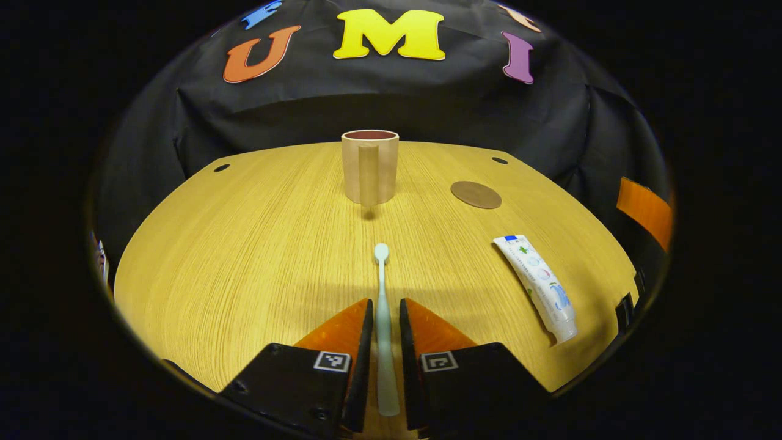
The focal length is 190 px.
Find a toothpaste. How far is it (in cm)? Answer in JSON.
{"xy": [533, 271], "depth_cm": 16.4}
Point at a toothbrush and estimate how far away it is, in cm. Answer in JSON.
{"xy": [387, 370], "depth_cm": 9.2}
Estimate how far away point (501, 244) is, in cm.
20.1
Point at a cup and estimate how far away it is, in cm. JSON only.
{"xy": [370, 145], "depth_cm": 20.4}
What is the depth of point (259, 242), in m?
0.196
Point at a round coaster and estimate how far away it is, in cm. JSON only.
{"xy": [473, 193], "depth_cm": 30.7}
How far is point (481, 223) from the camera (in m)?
0.246
